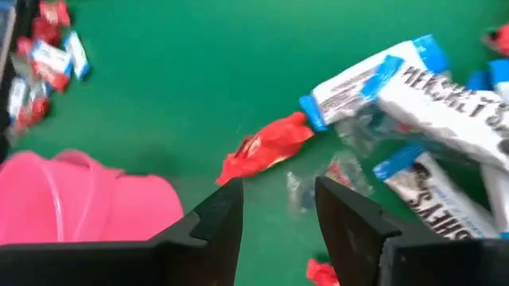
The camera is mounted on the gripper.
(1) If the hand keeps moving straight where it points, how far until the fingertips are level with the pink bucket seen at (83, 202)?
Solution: 2.2 inches forward.
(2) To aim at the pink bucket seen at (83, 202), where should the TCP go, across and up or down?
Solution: About 5.2 inches left and 1.7 inches down.
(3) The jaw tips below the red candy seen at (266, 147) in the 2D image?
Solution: Yes.
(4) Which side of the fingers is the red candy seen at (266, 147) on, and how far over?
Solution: Roughly 0.2 inches left for the red candy seen at (266, 147).
